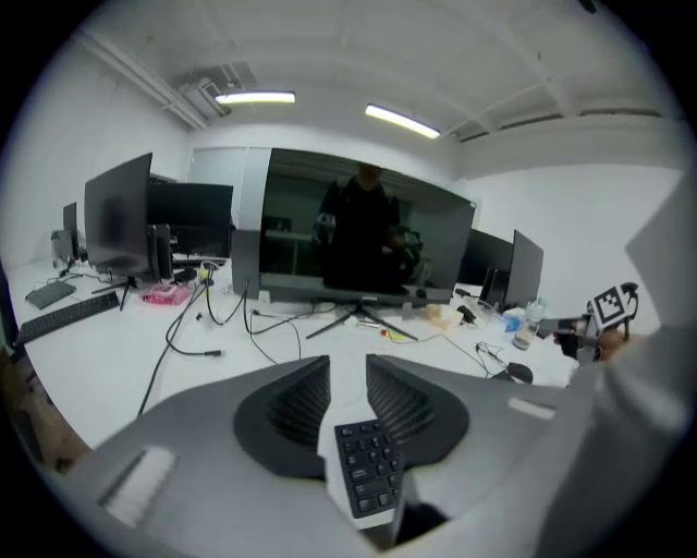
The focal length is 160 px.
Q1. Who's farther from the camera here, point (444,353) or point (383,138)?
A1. The farther one is point (383,138).

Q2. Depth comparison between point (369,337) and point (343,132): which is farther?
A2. point (343,132)

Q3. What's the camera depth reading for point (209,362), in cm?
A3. Looks like 25.4 centimeters.

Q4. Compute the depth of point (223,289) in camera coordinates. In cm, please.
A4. The camera is 55.4 centimeters from point (223,289).

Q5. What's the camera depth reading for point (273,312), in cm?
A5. Point (273,312) sits about 50.0 centimeters away.

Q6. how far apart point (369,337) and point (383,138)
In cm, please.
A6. They're about 339.7 centimeters apart.

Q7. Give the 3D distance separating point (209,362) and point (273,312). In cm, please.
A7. Just about 25.6 centimeters.

